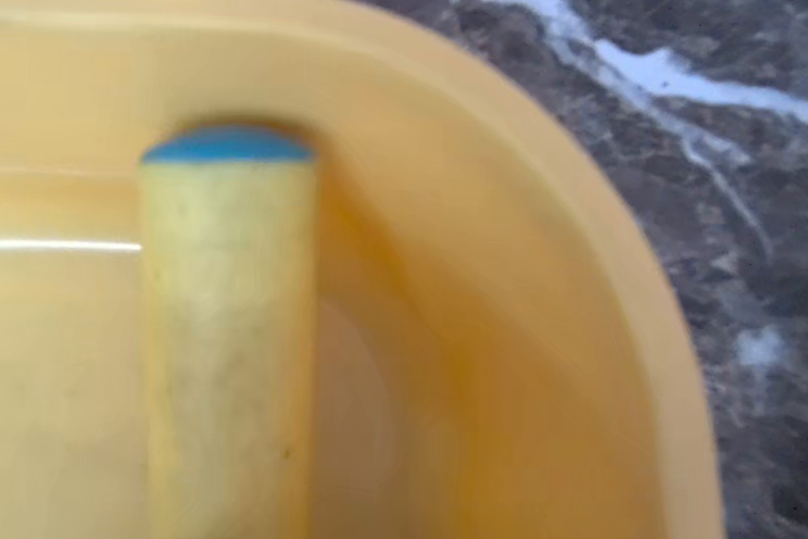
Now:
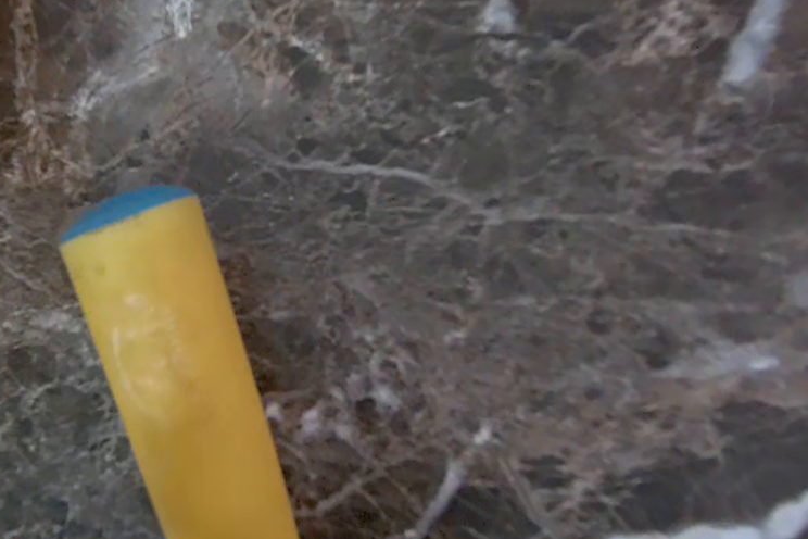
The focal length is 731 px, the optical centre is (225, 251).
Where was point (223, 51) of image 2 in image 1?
out of view
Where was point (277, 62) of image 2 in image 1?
out of view
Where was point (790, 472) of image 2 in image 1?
out of view
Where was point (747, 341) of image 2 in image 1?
out of view
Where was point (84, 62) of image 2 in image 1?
out of view
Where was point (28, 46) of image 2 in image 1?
out of view
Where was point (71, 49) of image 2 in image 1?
out of view
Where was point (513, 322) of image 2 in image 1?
out of view
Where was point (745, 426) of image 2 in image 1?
out of view
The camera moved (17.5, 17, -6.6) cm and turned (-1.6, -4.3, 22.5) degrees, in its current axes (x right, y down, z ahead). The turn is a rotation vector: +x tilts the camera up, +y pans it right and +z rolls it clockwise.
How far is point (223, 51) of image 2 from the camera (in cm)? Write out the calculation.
In image 1: out of view, so can't triangulate
Depth ≈ 16.1 cm
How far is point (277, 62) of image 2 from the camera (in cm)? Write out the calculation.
In image 1: out of view, so can't triangulate
Depth ≈ 15.8 cm
